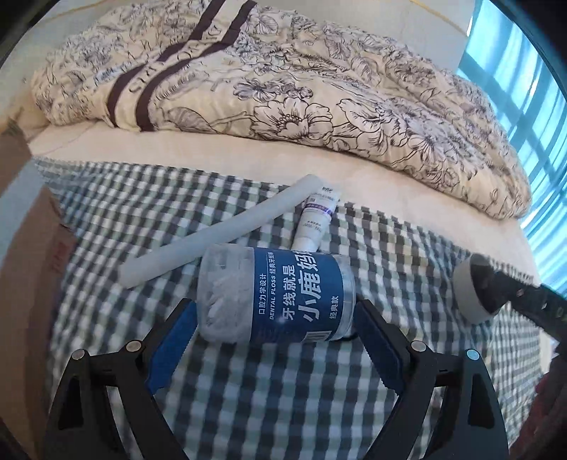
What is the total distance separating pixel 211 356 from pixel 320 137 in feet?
0.937

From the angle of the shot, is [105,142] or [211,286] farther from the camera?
[105,142]

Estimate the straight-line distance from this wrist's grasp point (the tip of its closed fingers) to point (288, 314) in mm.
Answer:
26

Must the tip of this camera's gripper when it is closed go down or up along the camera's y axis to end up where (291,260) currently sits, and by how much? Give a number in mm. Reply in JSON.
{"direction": "up", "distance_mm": 25}

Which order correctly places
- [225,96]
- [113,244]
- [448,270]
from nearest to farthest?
[113,244] < [448,270] < [225,96]

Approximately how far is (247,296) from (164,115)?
0.320 m

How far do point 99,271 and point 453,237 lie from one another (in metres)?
0.425

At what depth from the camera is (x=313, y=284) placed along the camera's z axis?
11.2cm

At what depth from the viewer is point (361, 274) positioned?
18.3cm

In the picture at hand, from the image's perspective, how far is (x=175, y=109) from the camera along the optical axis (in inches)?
10.22

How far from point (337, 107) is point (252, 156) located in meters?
0.137

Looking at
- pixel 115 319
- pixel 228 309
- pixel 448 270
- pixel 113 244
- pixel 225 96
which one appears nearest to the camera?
pixel 228 309

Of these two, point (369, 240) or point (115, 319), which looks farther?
point (369, 240)

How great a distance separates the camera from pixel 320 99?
251mm

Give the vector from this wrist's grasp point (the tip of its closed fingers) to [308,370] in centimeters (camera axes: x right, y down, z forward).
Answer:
(2.3, 5.5, 0.2)

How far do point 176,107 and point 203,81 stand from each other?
0.208ft

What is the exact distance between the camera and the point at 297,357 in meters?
0.138

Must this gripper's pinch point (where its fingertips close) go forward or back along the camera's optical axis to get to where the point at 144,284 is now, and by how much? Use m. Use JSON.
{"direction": "forward", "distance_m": 0.019}

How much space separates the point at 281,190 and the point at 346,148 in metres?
0.138

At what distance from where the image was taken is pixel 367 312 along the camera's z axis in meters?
0.097

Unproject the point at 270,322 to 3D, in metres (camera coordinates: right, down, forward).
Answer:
(-0.002, 0.040, 0.105)

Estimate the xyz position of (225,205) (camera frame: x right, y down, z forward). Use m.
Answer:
(-0.047, -0.035, 0.201)

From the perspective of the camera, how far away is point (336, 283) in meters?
0.113

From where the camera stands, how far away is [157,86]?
260 mm

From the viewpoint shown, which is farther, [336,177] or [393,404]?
[336,177]

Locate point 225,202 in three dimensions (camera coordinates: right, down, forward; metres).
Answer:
(-0.047, -0.038, 0.203)

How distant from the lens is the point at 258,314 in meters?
0.104
